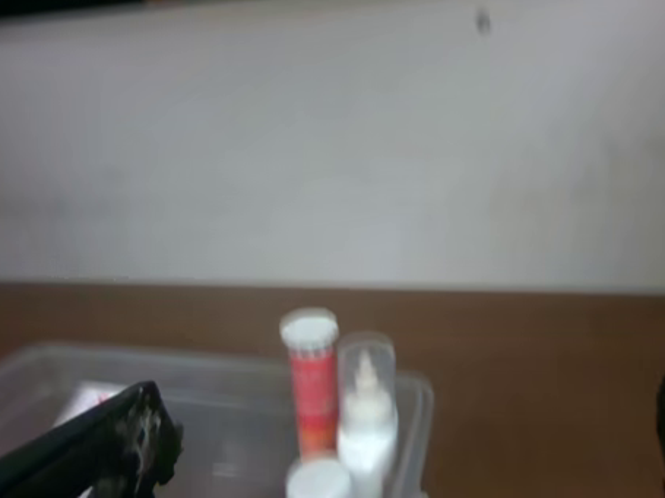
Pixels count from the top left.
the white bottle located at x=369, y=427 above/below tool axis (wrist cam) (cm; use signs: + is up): -12.2
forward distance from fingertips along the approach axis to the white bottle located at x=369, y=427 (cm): 10.9
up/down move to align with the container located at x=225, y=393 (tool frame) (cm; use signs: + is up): -17.3
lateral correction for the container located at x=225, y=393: left
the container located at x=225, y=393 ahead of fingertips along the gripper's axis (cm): 18.6
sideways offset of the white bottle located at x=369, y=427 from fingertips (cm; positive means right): -1.2
